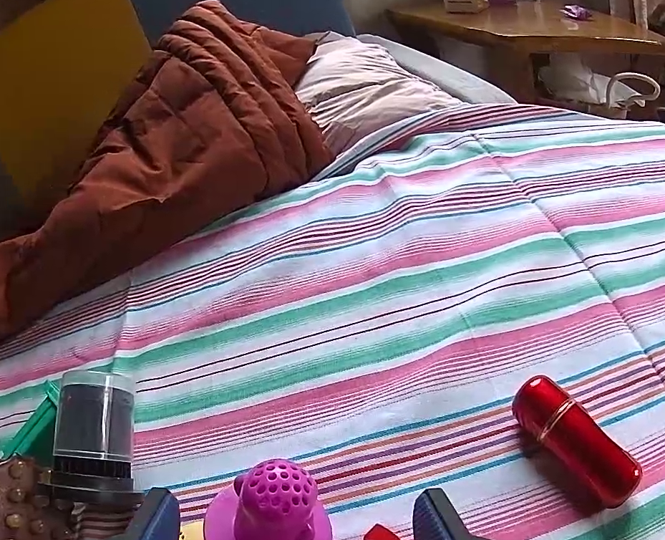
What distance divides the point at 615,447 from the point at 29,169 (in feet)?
3.279

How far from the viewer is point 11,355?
1.035 ft

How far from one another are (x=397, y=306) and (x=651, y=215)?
9.13 inches

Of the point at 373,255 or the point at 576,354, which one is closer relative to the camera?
the point at 576,354

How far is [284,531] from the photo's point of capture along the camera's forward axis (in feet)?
0.456

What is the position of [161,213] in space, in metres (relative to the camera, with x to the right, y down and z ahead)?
(-0.141, -0.052, 0.349)

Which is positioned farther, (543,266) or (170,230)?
(170,230)

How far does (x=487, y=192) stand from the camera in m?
0.332

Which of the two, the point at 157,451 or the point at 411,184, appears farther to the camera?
the point at 411,184

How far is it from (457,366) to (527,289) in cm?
7.5

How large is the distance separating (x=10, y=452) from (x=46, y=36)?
0.823m

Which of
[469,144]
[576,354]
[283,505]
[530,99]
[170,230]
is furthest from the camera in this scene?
[530,99]

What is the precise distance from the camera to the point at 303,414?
221 mm

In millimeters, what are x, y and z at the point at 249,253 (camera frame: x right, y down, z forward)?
(-63, -14, 333)

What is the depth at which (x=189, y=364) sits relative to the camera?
0.862 feet

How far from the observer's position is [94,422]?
177 millimetres

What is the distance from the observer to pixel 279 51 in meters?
0.536

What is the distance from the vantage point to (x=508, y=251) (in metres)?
0.280

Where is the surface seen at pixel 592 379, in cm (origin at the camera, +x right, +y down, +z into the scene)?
(14.0, 4.9, 20.0)

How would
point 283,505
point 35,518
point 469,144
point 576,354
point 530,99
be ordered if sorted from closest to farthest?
point 283,505 → point 35,518 → point 576,354 → point 469,144 → point 530,99

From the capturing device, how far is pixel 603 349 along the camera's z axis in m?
0.211

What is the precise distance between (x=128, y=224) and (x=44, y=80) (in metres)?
0.627

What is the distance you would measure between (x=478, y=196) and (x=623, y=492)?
0.239 m
